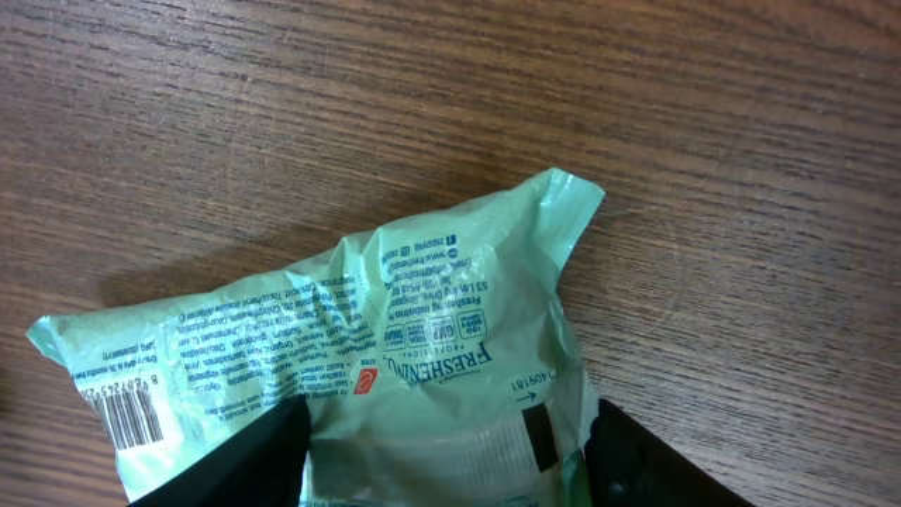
Tell me how far the end effector's fingertips are from the teal packet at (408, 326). I need it in cm. 2.5 cm.
